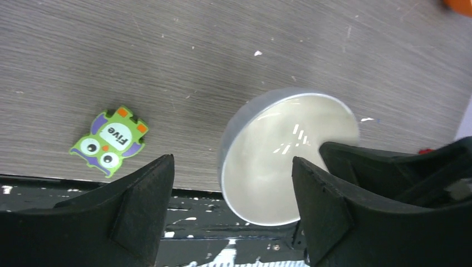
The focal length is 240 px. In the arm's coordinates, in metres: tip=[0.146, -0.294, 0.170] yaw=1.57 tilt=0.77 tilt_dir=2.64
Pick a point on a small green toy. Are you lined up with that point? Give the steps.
Small green toy: pixel (112, 143)
Going straight down, the gripper lands at: (223, 157)
Gap right in the image: about -0.073 m
Gap up in the image: about -0.013 m, after correcting for the viewing angle (in raw pixels, the point is above the landing spot)
Image right, in the arm's axes = (cos(yaw), sin(yaw)) = (cos(1.57), sin(1.57)) = (0.001, 1.000)
Image up, in the arm's axes = (-sin(yaw), cos(yaw)) = (-1.000, 0.001)
Move = gap right * image right + gap up * image up = -0.073 * (0.001, 1.000) + (-0.013) * (-1.000, 0.001) = (0.013, -0.073) m
Goal = tip + move = (0.146, -0.294) + (0.013, -0.073) = (0.159, -0.367) m
Length of the move = sqrt(0.013^2 + (-0.073)^2) = 0.074 m
Lined up (within 0.02 m)? 0.074 >= 0.02, so no
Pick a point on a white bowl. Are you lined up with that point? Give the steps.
White bowl: pixel (294, 119)
Going straight down, the gripper lands at: (223, 157)
Gap right in the image: about 0.078 m
Gap up in the image: about 0.018 m
Image right, in the arm's axes = (cos(yaw), sin(yaw)) = (cos(1.57), sin(1.57)) = (0.001, 1.000)
Image up, in the arm's axes = (-sin(yaw), cos(yaw)) = (-1.000, 0.001)
Move = gap right * image right + gap up * image up = 0.078 * (0.001, 1.000) + 0.018 * (-1.000, 0.001) = (-0.018, 0.078) m
Goal = tip + move = (0.146, -0.294) + (-0.018, 0.078) = (0.128, -0.216) m
Length of the move = sqrt((-0.018)^2 + 0.078^2) = 0.080 m
Lined up (within 0.02 m)? 0.080 >= 0.02, so no
